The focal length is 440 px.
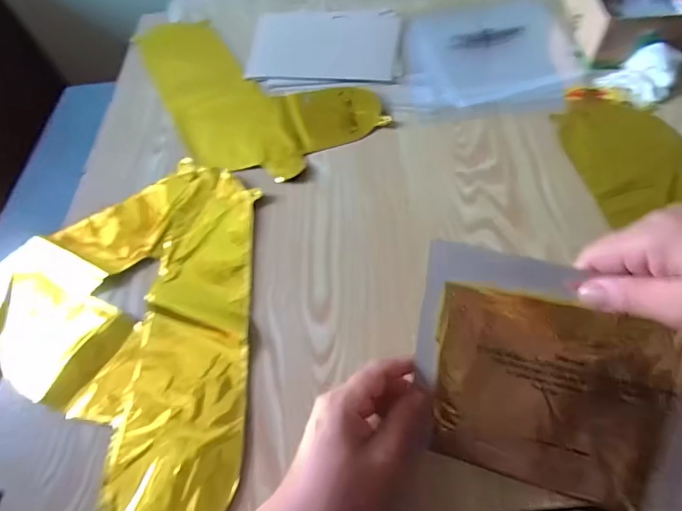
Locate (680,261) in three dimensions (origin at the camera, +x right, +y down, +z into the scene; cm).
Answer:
(16.0, 0.3, 19.8)

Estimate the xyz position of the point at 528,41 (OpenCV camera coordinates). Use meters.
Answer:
(0.281, -0.321, 0.627)

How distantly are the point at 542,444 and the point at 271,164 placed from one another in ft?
1.343

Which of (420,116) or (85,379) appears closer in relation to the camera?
(85,379)

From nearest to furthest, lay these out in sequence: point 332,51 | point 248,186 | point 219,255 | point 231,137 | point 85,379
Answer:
point 85,379 → point 219,255 → point 248,186 → point 231,137 → point 332,51

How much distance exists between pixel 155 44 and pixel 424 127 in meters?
0.406

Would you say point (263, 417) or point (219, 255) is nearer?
point (263, 417)

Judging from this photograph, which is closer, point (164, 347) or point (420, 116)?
point (164, 347)

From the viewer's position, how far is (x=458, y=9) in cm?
68.2

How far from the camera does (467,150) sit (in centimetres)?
51.9

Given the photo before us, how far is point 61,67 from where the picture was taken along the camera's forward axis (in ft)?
3.525

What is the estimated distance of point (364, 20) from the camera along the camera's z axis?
2.236 feet

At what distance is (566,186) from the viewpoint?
18.43 inches

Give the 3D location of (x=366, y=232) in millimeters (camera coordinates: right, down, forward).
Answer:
(28, -25, 472)

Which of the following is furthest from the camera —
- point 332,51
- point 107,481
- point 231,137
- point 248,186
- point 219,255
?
point 332,51

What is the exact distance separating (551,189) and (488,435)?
0.286 metres

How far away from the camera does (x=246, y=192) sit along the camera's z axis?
20.22 inches

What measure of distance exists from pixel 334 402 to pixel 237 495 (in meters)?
0.128

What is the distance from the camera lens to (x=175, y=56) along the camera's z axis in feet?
2.059

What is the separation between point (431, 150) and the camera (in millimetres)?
522

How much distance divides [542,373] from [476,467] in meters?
0.103

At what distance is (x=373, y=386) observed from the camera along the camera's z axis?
0.296 meters

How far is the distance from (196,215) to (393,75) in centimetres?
33.6
